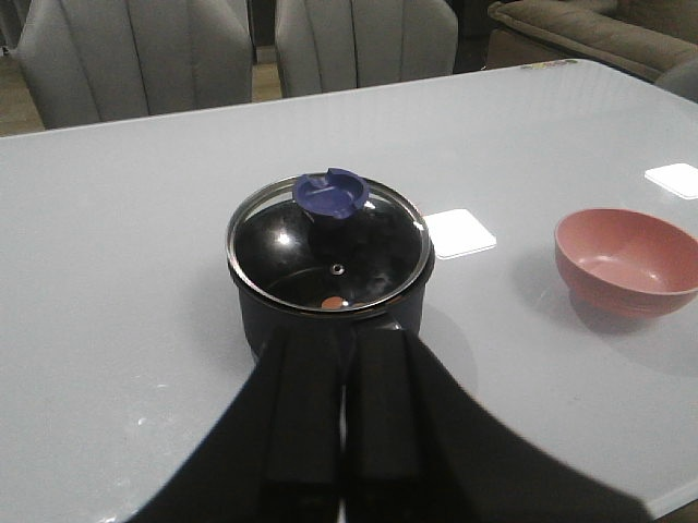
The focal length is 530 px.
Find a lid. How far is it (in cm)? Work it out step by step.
Position in the image: (323, 242)
Opposite edges: (229, 263), (424, 222)
Apparent size = √((424 − 229)² + (263 − 222)²) = 199 px
Actual size ≈ 16.9 cm
Depth = focal length × actual size / apparent size = 530 × 16.9 / 199 = 45.0 cm
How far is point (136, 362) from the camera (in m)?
0.458
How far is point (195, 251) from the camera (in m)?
0.582
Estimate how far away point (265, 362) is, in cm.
10.0
